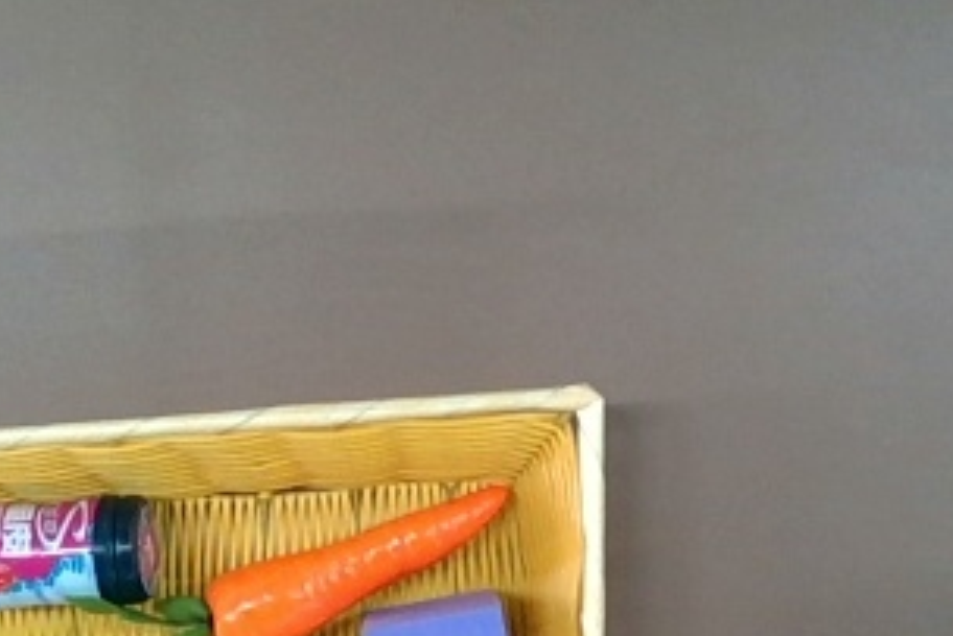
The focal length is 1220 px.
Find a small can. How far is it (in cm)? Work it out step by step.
Position in the image: (86, 546)
Edges: (52, 502), (57, 602)
Span in pixels = sqrt((57 - 52)^2 + (602 - 502)^2) = 100 px
Physical span: about 4.3 cm
Distance from the camera = focal length * physical span / span in pixels = 1220 * 4.3 / 100 = 52.5 cm
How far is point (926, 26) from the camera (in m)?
0.54
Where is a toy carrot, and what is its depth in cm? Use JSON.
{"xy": [268, 606], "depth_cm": 52.6}
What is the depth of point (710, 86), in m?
0.54
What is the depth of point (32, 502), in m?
0.53
